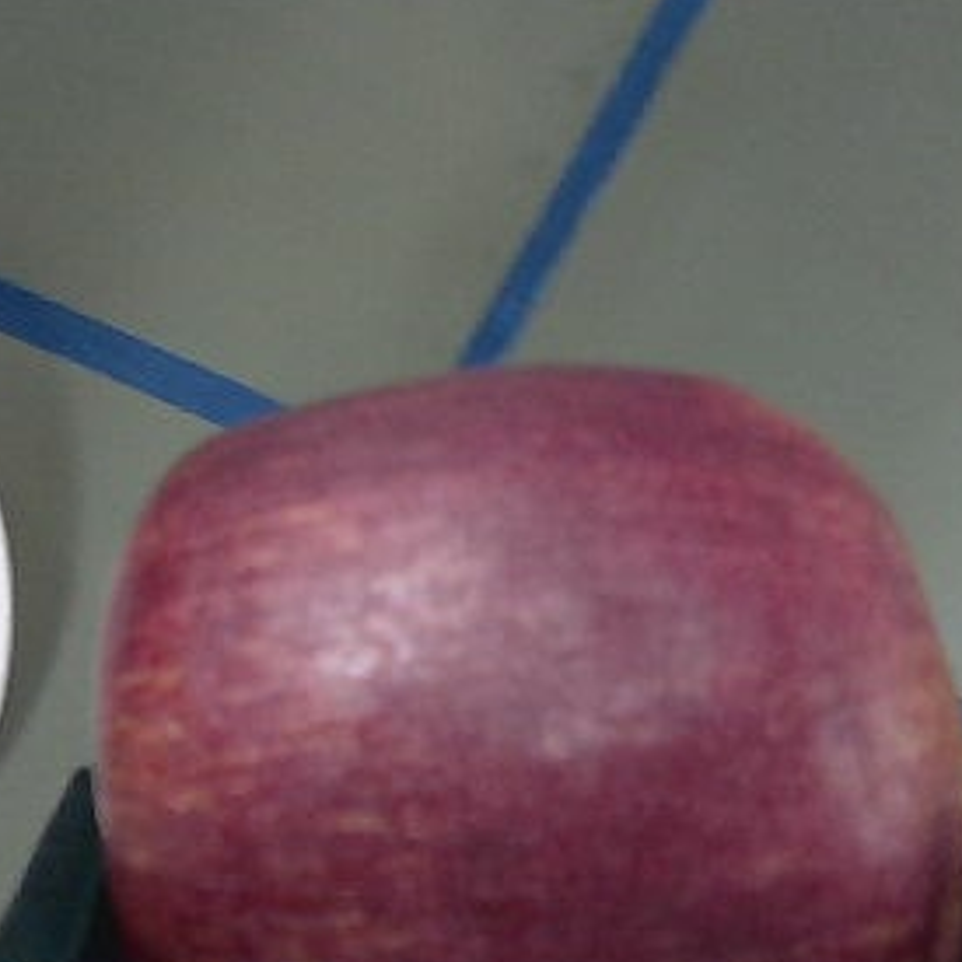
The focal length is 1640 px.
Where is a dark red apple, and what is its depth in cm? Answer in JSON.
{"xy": [536, 767], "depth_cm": 12.1}
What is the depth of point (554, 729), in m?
0.122
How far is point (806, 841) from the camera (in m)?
0.122
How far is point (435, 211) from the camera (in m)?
0.335
